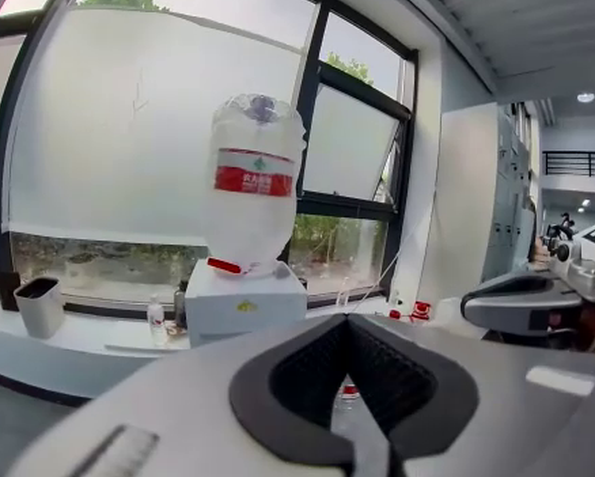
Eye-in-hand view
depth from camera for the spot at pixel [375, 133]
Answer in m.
Approximately 1.368 m
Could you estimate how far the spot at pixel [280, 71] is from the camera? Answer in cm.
Approximately 101.5 cm
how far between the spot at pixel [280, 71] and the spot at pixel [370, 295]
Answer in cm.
Approximately 169.3 cm
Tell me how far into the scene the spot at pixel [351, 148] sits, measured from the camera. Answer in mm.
Approximately 1326 mm
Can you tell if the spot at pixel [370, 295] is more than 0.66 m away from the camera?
Yes
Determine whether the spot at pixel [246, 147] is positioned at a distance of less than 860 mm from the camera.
Yes
